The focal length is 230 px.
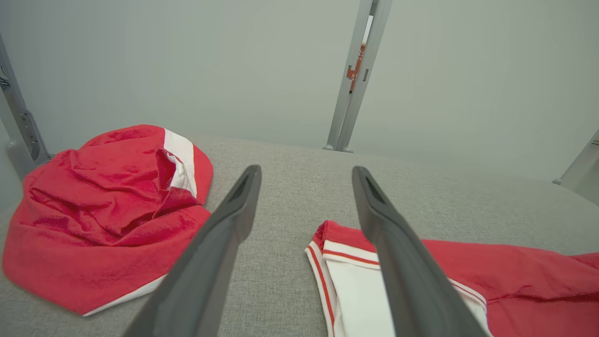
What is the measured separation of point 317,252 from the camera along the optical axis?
22.9 cm

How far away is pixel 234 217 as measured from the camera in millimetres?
77

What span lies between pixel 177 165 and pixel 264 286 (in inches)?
5.51

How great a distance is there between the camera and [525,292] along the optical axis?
22.2 cm

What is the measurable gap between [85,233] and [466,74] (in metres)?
0.919

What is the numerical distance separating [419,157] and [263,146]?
2.100 feet

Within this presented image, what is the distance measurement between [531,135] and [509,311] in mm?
911

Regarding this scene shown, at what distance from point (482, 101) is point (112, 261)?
97.3 cm

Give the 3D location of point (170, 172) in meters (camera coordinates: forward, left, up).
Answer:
(0.227, 0.129, -0.011)

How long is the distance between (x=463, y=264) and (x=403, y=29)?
61.3 centimetres

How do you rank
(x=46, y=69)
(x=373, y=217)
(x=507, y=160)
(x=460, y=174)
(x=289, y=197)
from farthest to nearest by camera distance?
1. (x=507, y=160)
2. (x=46, y=69)
3. (x=460, y=174)
4. (x=289, y=197)
5. (x=373, y=217)

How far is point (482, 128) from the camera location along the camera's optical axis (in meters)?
0.785

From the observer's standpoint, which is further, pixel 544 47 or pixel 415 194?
pixel 544 47

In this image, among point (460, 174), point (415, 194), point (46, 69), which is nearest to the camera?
point (415, 194)

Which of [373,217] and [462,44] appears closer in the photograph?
[373,217]

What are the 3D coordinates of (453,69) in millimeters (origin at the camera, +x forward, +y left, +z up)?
(678, -465, 279)

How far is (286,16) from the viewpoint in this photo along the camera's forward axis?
59.2 centimetres

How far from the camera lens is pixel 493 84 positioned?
2.319ft

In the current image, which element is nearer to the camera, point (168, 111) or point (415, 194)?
point (415, 194)

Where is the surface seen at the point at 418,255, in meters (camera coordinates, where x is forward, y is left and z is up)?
(0.064, -0.034, -0.027)

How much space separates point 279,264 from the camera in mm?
224

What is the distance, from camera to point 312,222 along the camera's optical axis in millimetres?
276

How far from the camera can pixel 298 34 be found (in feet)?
2.021
